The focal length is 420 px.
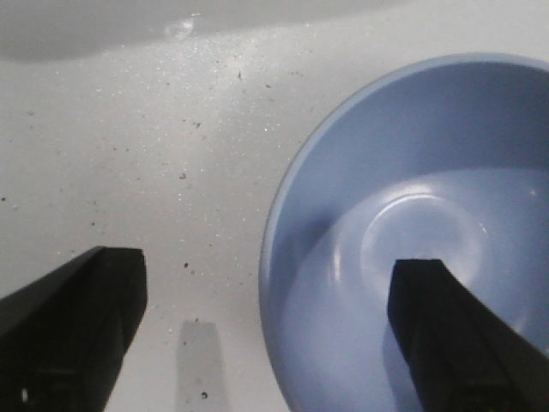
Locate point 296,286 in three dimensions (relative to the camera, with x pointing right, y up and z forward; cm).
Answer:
(0.8, -3.6, 15.1)

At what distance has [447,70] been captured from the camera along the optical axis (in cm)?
12.9

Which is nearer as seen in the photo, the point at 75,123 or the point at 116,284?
the point at 116,284

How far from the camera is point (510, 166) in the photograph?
16.1cm

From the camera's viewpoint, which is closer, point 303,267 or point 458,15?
point 303,267

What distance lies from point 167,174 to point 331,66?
8.5 centimetres

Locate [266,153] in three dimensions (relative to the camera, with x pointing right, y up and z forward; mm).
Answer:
(-4, 15, 181)

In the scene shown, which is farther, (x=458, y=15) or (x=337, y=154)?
(x=458, y=15)

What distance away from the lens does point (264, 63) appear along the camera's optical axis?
0.606ft

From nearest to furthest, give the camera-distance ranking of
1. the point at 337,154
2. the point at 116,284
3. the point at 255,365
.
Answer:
the point at 116,284, the point at 337,154, the point at 255,365

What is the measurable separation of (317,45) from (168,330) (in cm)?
13.7

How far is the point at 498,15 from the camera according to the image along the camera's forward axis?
187 millimetres

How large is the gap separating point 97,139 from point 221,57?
64 millimetres

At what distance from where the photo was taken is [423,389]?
0.280 feet

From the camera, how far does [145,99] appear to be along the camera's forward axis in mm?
183

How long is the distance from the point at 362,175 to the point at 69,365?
125 mm

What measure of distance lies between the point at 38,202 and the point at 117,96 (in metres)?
0.055

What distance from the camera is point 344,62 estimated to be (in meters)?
0.185

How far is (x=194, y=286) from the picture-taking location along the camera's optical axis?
0.576 ft

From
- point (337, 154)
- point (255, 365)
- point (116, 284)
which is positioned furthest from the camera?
point (255, 365)

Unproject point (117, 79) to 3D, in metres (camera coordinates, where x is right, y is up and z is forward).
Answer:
(-0.068, 0.047, 0.184)

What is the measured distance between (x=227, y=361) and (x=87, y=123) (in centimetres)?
11.6

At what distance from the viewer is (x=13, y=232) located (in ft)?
0.580
